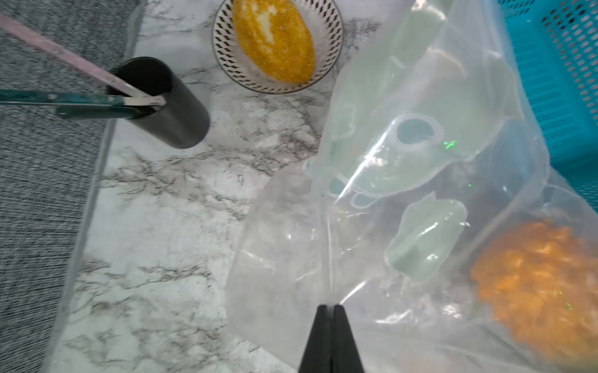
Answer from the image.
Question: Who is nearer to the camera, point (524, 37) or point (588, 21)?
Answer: Point (588, 21)

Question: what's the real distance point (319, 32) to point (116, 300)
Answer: 18.8 inches

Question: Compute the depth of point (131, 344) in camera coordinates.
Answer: 13.7 inches

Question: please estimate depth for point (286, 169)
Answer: 14.5 inches

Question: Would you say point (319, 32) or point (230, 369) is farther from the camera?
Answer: Point (319, 32)

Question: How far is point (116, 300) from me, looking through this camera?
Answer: 14.2 inches

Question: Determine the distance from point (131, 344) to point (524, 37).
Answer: 29.4 inches

